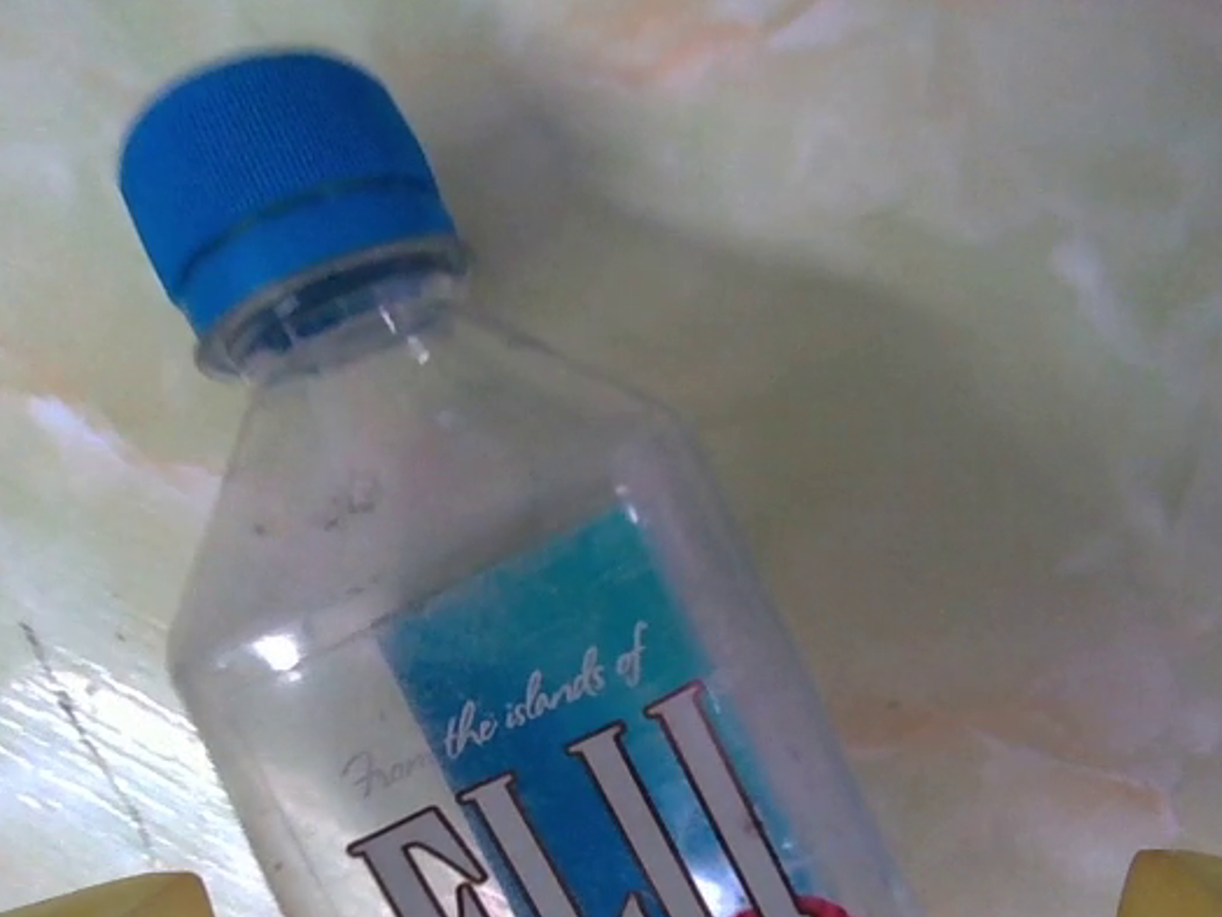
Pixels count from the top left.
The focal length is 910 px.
Operator: If a bug swapped left and right in a detector, which object would it wrongly call the left one, the Fiji bottle @ <488, 677> or the blue cap @ <271, 166>?
(a) the Fiji bottle
(b) the blue cap
Robot: (a)
Operator: On a centred gripper, which side is a bumper pad against the blue cap @ <271, 166> least needed, left or right?
(a) right
(b) left
Robot: (a)
